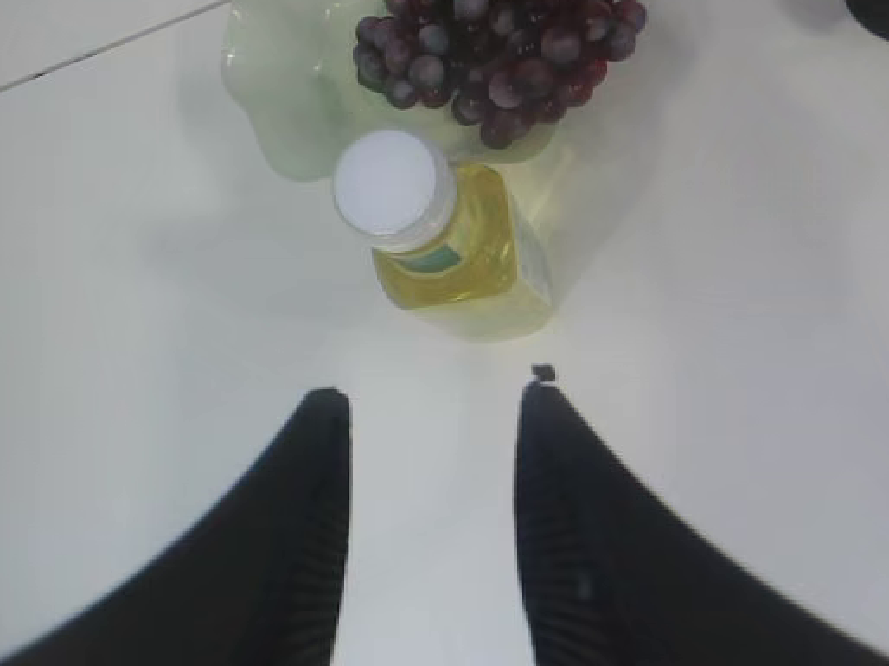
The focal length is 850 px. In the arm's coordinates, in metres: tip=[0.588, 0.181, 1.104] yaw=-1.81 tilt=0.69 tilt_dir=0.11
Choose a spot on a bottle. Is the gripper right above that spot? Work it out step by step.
Bottle: pixel (459, 260)
Where the gripper would land: (605, 464)
Offset right in the picture ~ -0.041 m
Offset up in the picture ~ 0.076 m
Picture right, in the arm's axes = (cos(yaw), sin(yaw)) = (cos(-1.81), sin(-1.81)) = (-0.237, -0.972)
Picture up, in the arm's axes = (-sin(yaw), cos(yaw)) = (0.972, -0.237)
Move = offset right * picture right + offset up * picture up = -0.041 * (-0.237, -0.972) + 0.076 * (0.972, -0.237) = (0.084, 0.022) m
Goal = tip + move = (0.588, 0.181) + (0.084, 0.022) = (0.672, 0.203) m
Length of the move = sqrt(0.084**2 + 0.022**2) = 0.087 m
Lined up (within 0.02 m)? 0.087 >= 0.02, so no
